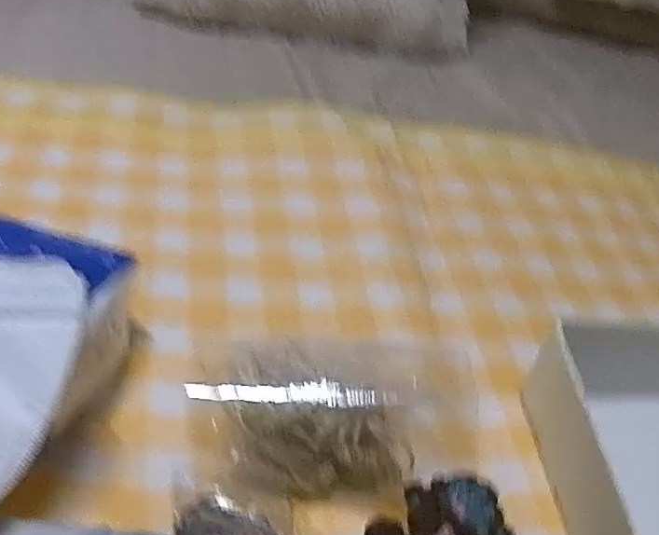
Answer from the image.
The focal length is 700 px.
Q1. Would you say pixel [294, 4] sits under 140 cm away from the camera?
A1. yes

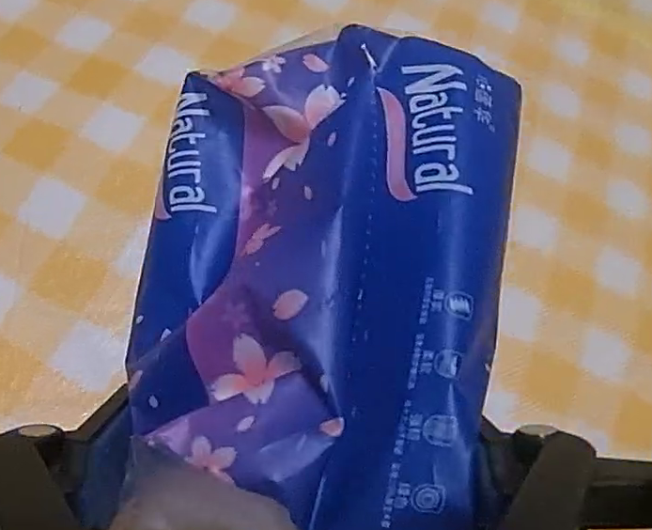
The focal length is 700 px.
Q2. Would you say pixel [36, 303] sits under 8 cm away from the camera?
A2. no

